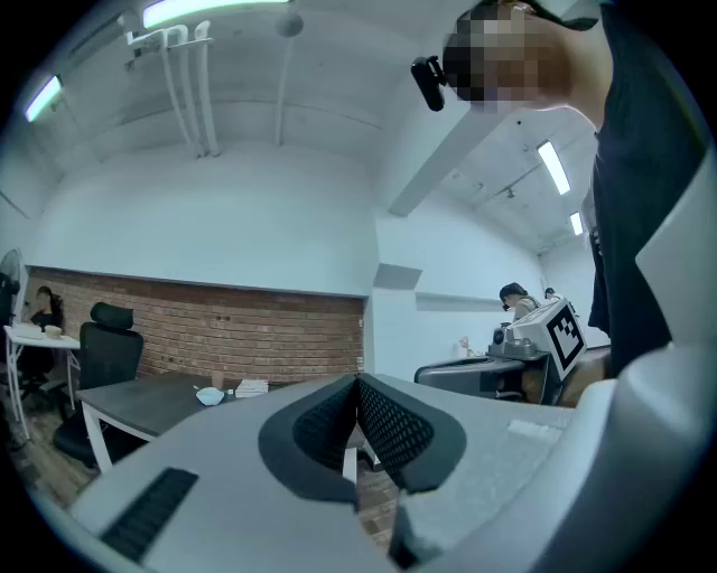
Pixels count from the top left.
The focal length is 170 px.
Pixel (x=223, y=187) lies at roughly 115.6 cm from the camera.
Measured from the camera, pixel (x=226, y=253) is 105.5 cm away.
Pixel (x=409, y=177) has a depth from the camera of 111.1 cm.
Between pixel (x=375, y=232) and pixel (x=363, y=384), the one more in the foreground is pixel (x=363, y=384).
The depth of pixel (x=390, y=166) is 136.3 cm.
The z-distance from the camera to pixel (x=390, y=309) is 131.1 cm.
The distance separating pixel (x=226, y=253) and pixel (x=390, y=309) is roughly 131.3 cm.
Measured point to point, pixel (x=390, y=166) and pixel (x=409, y=177) are 40.5 cm apart.
